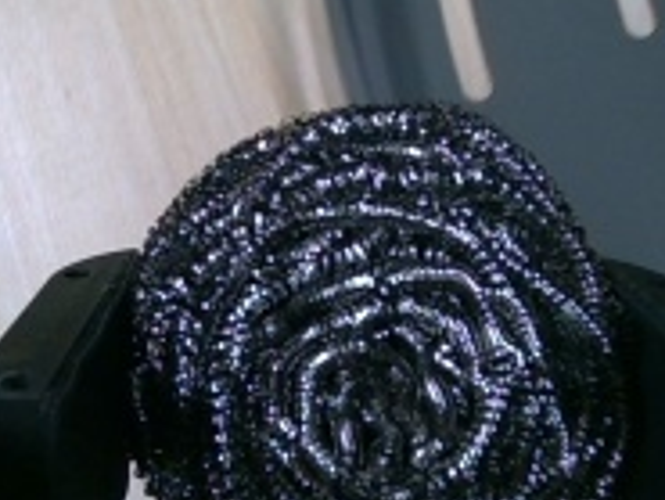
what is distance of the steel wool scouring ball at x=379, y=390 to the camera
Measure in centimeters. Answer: 6.5 centimeters, roughly.
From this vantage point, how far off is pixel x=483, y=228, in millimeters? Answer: Pixel x=483, y=228 sits about 68 millimeters away.
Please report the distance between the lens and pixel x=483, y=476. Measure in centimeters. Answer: About 6.7 centimeters.
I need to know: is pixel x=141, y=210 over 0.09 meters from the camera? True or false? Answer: true
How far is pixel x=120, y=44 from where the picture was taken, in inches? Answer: The camera is 7.4 inches from pixel x=120, y=44.
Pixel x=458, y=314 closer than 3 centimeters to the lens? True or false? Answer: false
